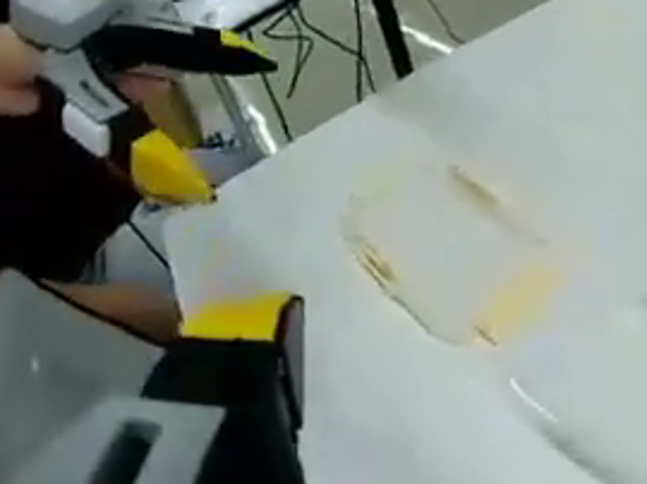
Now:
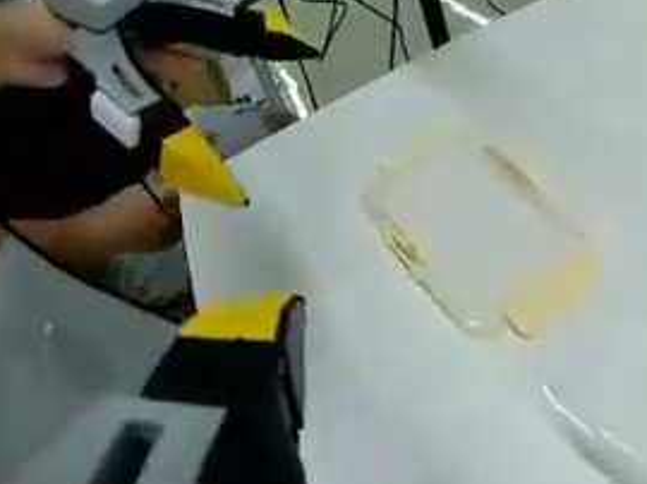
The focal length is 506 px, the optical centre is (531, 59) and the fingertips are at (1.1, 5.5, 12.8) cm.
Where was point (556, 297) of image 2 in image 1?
[523, 305]
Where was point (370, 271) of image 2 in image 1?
[347, 290]
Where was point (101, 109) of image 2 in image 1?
[72, 120]
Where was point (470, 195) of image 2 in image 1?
[438, 215]
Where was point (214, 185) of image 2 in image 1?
[183, 179]
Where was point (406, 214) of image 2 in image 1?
[378, 235]
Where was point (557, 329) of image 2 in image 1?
[523, 334]
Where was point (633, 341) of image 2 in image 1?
[599, 342]
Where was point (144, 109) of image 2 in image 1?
[113, 117]
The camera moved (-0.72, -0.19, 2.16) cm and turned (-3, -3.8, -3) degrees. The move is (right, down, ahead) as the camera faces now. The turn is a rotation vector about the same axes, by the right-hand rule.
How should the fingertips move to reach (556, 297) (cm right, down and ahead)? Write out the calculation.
Match in image 1: (523, 305)
Lens distortion: too large to triangulate
Estimated depth ≈ 28.8 cm
Right of the camera ≈ 1.5 cm
Down from the camera ≈ 14.7 cm
Offset = (right, down, depth) − fingertips = (1.5, 14.7, 28.8) − (1.1, 5.5, 12.8) = (0.4, 9.2, 16.0) cm
Between the fingers? no
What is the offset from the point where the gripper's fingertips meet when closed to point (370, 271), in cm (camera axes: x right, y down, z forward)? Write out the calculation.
Match in image 1: (347, 290)
Lens distortion: too large to triangulate
Estimated depth ≈ 32.1 cm
Right of the camera ≈ -11.4 cm
Down from the camera ≈ 15.0 cm
Offset = (right, down, depth) − fingertips = (-11.4, 15.0, 32.1) − (1.1, 5.5, 12.8) = (-12.5, 9.5, 19.3) cm
Between the fingers? no
